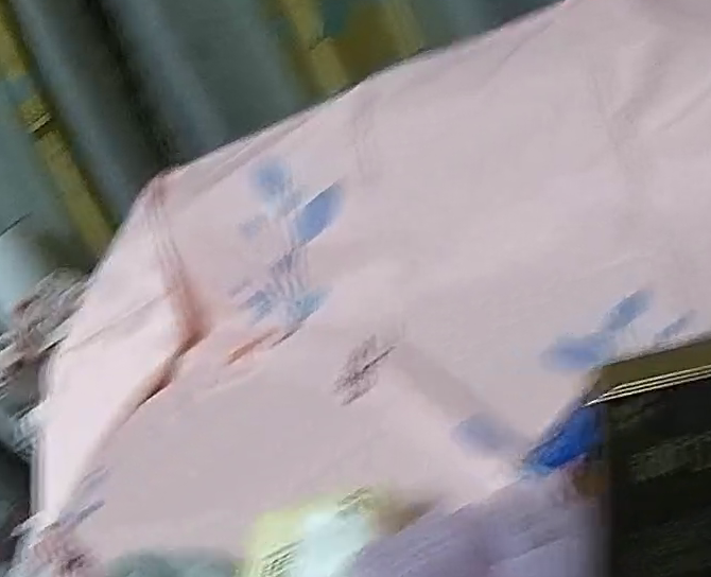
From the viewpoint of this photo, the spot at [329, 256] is 70.2cm away.
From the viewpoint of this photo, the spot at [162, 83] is 114.9cm away.
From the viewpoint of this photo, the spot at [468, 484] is 38.4cm away.
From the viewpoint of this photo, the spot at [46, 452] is 78.7cm away.
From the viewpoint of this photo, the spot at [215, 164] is 79.4cm away.
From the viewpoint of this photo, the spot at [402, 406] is 48.0cm away.
